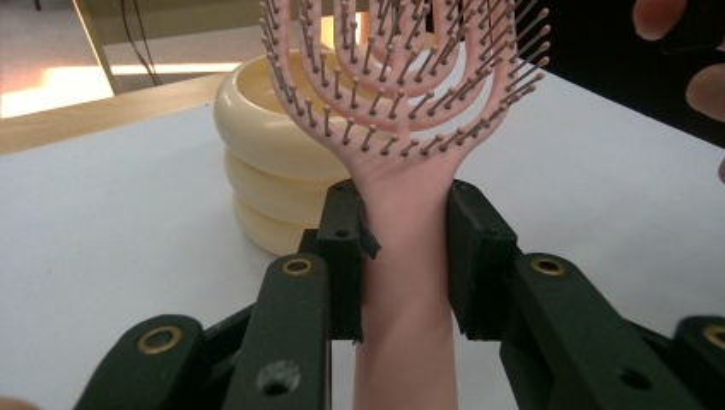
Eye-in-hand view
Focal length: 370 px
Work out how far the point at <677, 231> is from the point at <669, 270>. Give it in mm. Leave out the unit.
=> 48
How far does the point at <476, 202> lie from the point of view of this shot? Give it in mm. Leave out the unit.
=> 80
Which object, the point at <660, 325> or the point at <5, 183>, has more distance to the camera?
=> point at <5, 183>
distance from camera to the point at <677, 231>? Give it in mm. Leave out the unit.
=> 283
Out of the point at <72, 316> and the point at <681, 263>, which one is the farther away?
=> point at <681, 263>
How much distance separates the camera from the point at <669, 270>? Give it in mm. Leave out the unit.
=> 255
